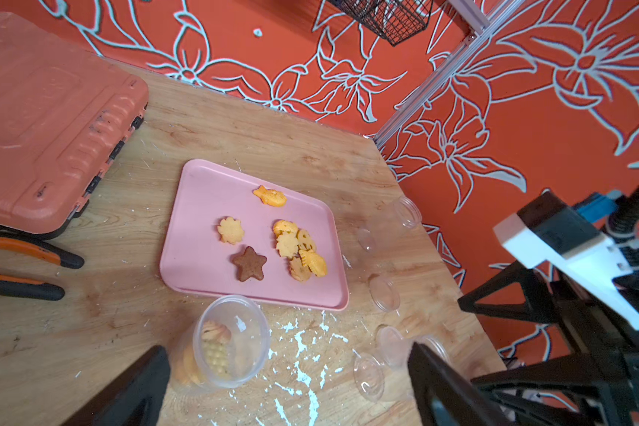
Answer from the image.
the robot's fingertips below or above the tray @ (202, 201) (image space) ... below
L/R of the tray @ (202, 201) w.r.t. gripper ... left
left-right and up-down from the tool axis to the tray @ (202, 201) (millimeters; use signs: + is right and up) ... (-134, -74)
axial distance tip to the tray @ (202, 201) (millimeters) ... 306
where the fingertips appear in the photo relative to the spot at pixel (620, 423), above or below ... above
